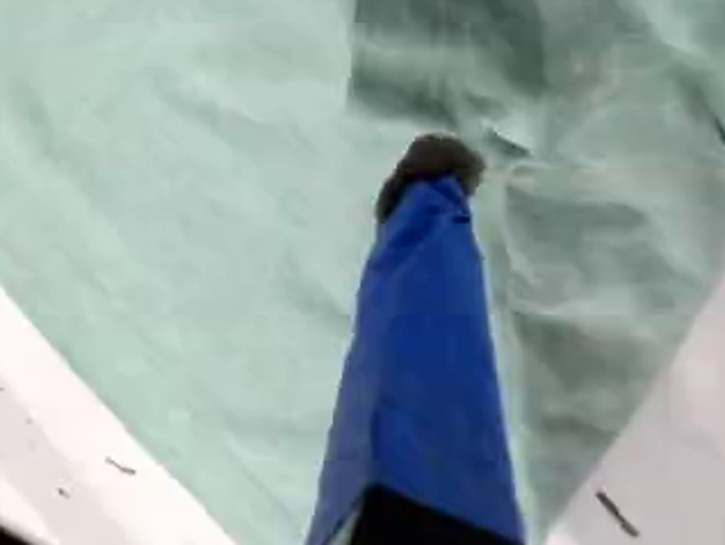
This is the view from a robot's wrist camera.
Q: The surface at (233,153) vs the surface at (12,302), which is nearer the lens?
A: the surface at (233,153)
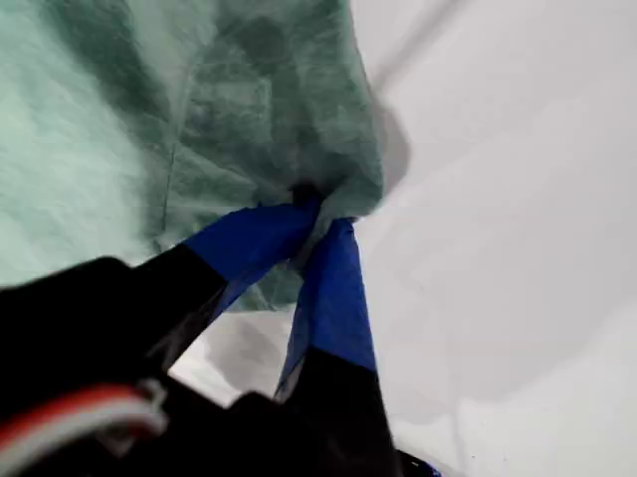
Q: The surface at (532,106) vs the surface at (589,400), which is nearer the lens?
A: the surface at (532,106)
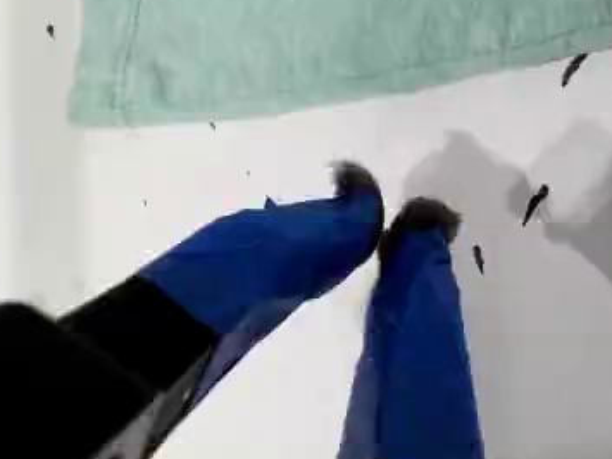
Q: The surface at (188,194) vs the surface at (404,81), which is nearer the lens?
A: the surface at (404,81)
